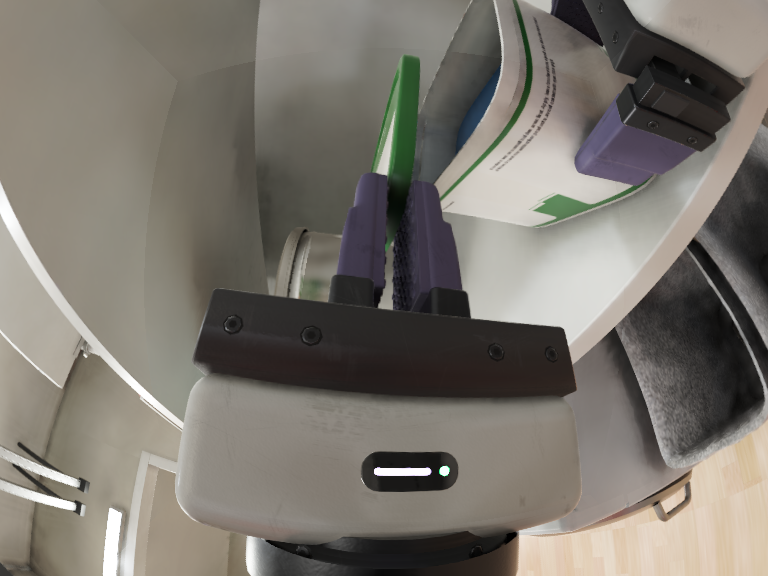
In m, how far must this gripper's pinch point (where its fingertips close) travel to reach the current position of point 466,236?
0.31

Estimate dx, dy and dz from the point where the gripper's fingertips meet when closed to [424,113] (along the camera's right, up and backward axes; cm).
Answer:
(3.3, 12.4, -11.4)

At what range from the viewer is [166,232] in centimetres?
31.1

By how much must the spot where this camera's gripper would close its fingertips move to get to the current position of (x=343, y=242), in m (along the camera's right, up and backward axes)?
(-0.015, -0.019, 0.039)

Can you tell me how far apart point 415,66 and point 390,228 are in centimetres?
8.3

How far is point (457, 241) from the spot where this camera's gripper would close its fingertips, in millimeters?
339

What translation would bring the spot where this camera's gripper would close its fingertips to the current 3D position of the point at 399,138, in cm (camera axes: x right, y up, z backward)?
(0.3, 2.7, 1.6)

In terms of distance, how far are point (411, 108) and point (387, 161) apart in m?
0.03

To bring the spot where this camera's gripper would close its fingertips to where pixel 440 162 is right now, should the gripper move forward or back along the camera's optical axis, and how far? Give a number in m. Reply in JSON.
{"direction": "forward", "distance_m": 0.128}

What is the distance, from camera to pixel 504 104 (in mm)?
97

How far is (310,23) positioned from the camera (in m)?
0.47

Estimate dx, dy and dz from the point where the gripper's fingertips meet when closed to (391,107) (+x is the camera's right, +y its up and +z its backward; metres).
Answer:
(0.001, 0.074, -0.032)

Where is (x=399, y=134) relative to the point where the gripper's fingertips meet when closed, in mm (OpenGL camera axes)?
(3, 29, 16)

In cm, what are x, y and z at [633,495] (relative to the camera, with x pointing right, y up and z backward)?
(34.1, -28.4, -24.7)

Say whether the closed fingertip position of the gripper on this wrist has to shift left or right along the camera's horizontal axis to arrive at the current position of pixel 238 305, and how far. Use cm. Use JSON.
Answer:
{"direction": "left", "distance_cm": 3.6}

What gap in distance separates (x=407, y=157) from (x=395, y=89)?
74mm

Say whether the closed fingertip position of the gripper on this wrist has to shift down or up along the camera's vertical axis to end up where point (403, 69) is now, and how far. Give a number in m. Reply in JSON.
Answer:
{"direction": "up", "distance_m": 0.070}

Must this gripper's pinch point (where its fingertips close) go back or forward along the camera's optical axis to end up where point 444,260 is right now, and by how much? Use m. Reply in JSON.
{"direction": "back", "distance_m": 0.037}

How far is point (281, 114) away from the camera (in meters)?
0.64

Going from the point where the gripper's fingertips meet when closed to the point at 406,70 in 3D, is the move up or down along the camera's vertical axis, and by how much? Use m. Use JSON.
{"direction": "up", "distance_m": 0.070}
